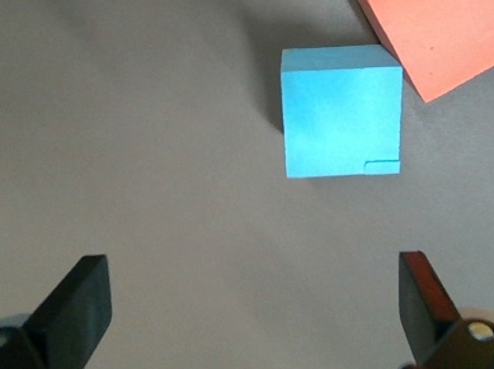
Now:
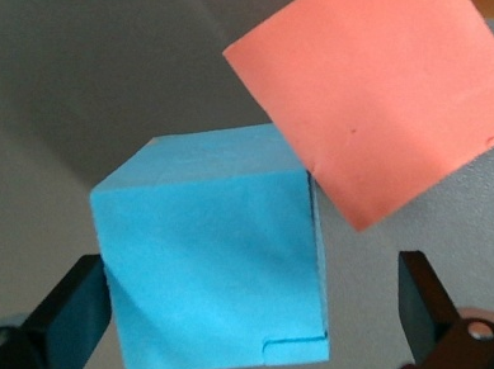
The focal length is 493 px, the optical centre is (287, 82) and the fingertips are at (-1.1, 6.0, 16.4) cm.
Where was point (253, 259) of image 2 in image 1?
[365, 114]
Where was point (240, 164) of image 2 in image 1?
[359, 63]
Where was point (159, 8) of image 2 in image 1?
out of view
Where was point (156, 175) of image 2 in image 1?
[312, 65]
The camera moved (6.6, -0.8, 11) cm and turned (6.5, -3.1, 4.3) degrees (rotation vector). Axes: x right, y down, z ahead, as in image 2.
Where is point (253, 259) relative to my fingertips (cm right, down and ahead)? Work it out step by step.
In image 1: (365, 114)
Lens distortion: small
Corrected for the turn = (365, 114) rotated by (-6.5, 3.1, -4.3) degrees = (398, 164)
Shift in x = 398 − 253 = 145 px
Pixels from centre = 398 − 287 = 111 px
Depth = (focal length × move right − pixels from centre × move ahead) ÷ shift = (493 × 6.6 − 111 × 11) ÷ 145 = (3253.8 − 1221) ÷ 145 = 2032.8 ÷ 145 = 14.0 cm
Right of the camera = (x − centre x) × depth ÷ focal length = (253 − 287) × 14.0 ÷ 493 = -1.0 cm
Down from the camera = (y − centre y) × depth ÷ focal length = (259 − 82) × 14.0 ÷ 493 = 5.0 cm
Offset = (right, down, depth) − fingertips = (-1.0, 5.0, 14.0) − (-1.1, 6.0, 16.4) = (0.1, -1.0, -2.4) cm
If I closed now, would that point be between the fingertips? maybe
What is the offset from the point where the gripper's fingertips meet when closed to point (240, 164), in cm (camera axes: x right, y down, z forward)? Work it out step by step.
In image 1: (359, 63)
Lens distortion: small
Corrected for the turn = (359, 63) rotated by (-6.5, 3.1, -4.3) degrees = (387, 113)
Shift in x = 387 − 240 = 147 px
Pixels from centre = 387 − 287 = 100 px
Depth = (focal length × move right − pixels from centre × move ahead) ÷ shift = (493 × 6.6 − 100 × 11) ÷ 147 = (3253.8 − 1100) ÷ 147 = 2153.8 ÷ 147 = 14.7 cm
Right of the camera = (x − centre x) × depth ÷ focal length = (240 − 287) × 14.7 ÷ 493 = -1.4 cm
Down from the camera = (y − centre y) × depth ÷ focal length = (164 − 82) × 14.7 ÷ 493 = 2.4 cm
Offset = (right, down, depth) − fingertips = (-1.4, 2.4, 14.7) − (-1.1, 6.0, 16.4) = (-0.3, -3.6, -1.7) cm
If I closed now, would that point be between the fingertips? no
